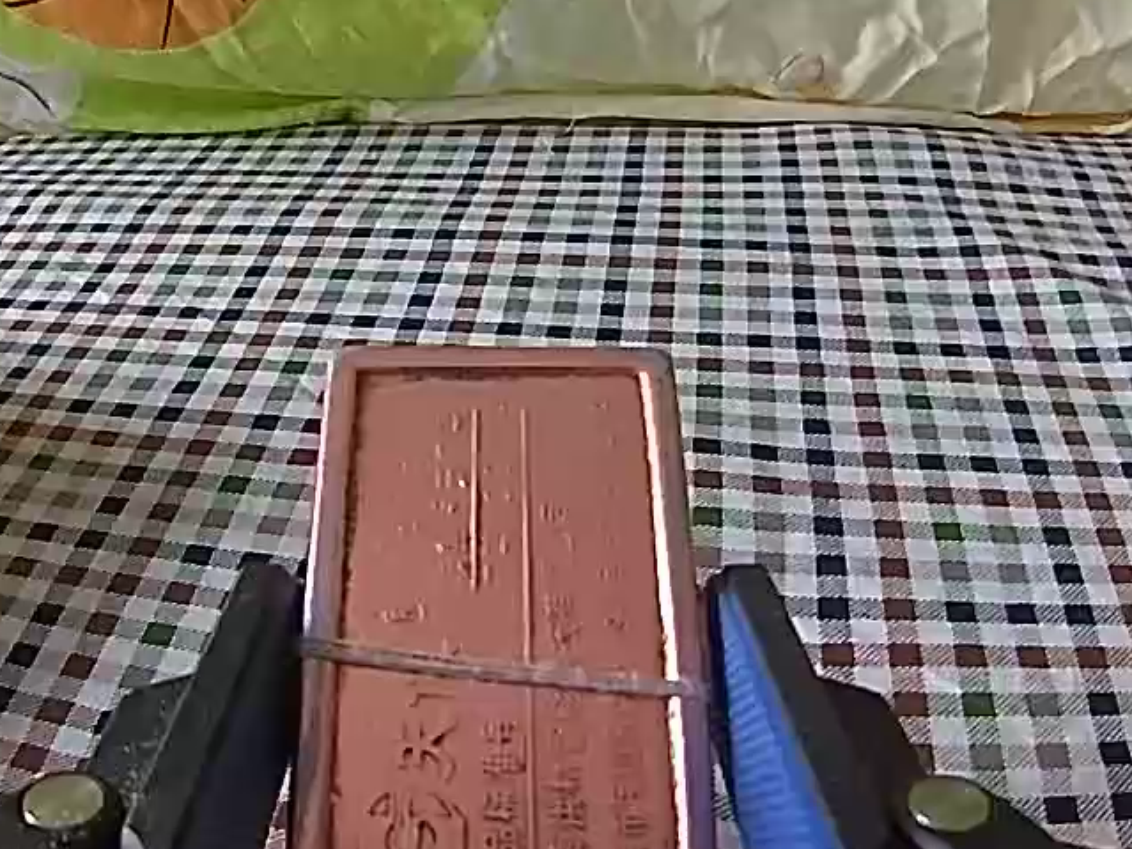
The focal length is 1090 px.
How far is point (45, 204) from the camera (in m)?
0.39
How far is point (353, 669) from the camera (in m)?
0.11
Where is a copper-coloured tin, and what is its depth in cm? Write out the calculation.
Location: (507, 670)
Endpoints: (305, 669), (705, 669)
Apparent span = 705 - 305 = 400 px
Real span ≈ 4.1 cm
Depth = focal length × real span / apparent span = 1090 × 4.1 / 400 = 11.2 cm
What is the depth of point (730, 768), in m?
0.10
